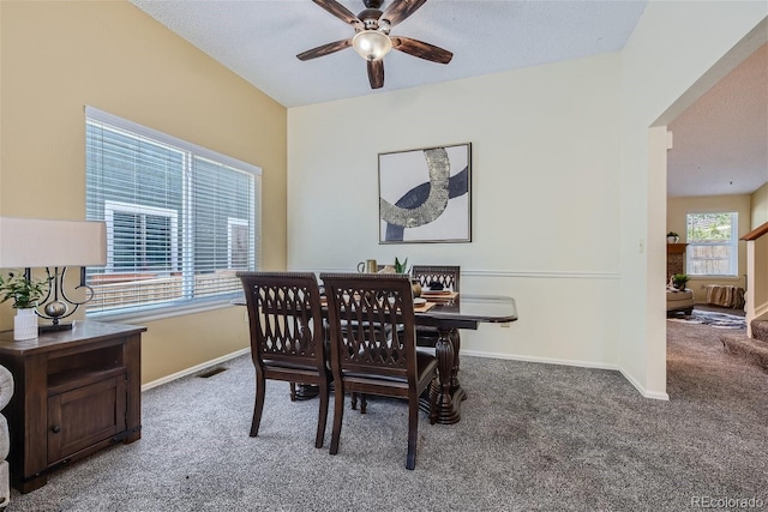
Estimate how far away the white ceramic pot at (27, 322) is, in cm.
167.2
